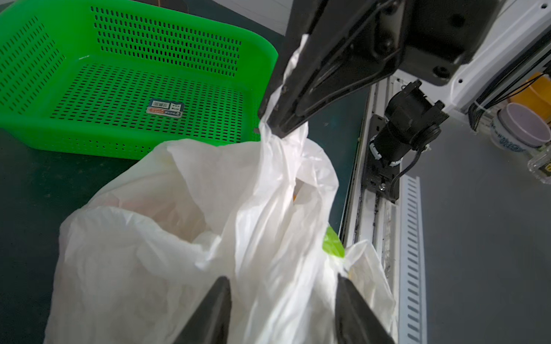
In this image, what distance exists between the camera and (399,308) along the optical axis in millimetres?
348

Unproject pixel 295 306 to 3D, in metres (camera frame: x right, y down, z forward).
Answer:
(0.008, 0.047, 0.098)

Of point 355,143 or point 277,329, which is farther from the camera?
point 355,143

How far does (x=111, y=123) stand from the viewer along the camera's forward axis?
0.38 metres

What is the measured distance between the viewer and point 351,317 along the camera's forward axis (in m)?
0.08

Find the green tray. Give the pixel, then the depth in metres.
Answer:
(170, 41), 0.428 metres

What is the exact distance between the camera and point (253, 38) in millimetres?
429

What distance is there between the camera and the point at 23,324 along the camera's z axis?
0.25 metres

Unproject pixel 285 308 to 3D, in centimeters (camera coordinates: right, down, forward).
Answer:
(0.4, 4.7, 9.6)

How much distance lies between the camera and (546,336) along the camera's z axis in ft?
1.26

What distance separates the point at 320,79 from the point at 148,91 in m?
0.40

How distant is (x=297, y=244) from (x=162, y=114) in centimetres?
37.3

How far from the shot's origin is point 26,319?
25.4 cm

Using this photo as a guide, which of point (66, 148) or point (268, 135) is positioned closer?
point (268, 135)

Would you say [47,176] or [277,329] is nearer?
[277,329]

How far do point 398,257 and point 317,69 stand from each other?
0.37m

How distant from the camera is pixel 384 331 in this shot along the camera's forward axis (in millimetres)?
70

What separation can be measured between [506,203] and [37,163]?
81.9 cm

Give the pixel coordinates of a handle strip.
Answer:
(270, 152)
